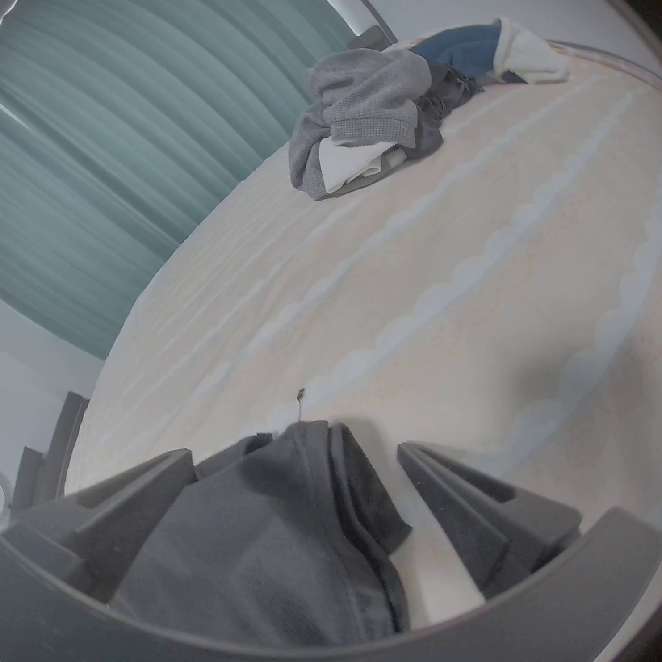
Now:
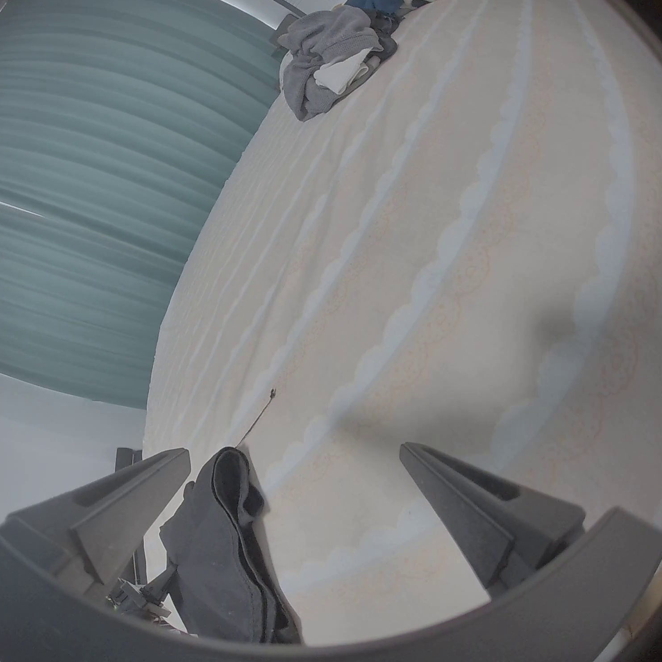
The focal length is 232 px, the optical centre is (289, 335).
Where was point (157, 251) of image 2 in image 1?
[156, 220]
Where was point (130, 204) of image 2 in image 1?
[143, 166]
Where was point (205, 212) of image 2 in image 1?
[215, 197]
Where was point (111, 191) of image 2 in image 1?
[128, 147]
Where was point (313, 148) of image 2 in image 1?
[269, 257]
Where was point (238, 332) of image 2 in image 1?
[144, 422]
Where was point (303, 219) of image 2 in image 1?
[206, 370]
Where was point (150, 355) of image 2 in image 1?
[124, 314]
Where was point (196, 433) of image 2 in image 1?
[108, 467]
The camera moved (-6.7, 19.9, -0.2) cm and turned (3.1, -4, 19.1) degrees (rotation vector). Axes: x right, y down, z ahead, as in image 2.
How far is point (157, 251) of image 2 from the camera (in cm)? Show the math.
Same point in image 1: (156, 220)
Lens distortion: too large to triangulate
Depth by eye ~ 138.8 cm
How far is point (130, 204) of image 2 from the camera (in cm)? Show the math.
Same point in image 1: (143, 166)
Lens distortion: too large to triangulate
Depth by eye ~ 115.0 cm
